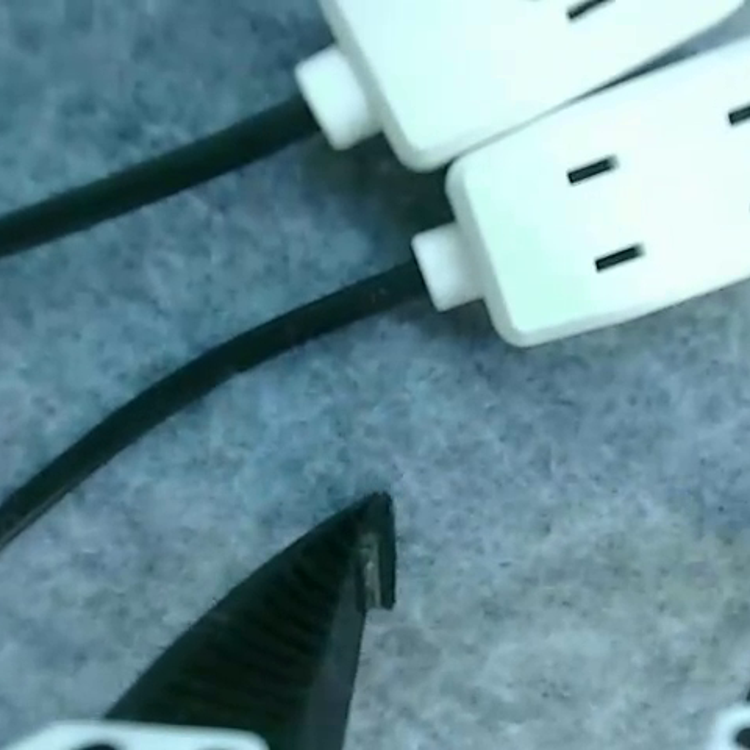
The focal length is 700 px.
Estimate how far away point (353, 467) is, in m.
0.114
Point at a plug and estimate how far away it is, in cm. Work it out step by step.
Pixel: (682, 183)
Opposite edges: (591, 99), (667, 305)
Size in the image = √((667 − 591)² + (305 − 99)²) = 220 px
Physical size ≈ 2.8 cm
Depth = focal length × physical size ÷ size in the image = 700 × 2.8 ÷ 220 = 8.9 cm
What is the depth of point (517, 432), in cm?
11.4
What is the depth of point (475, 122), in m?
0.088
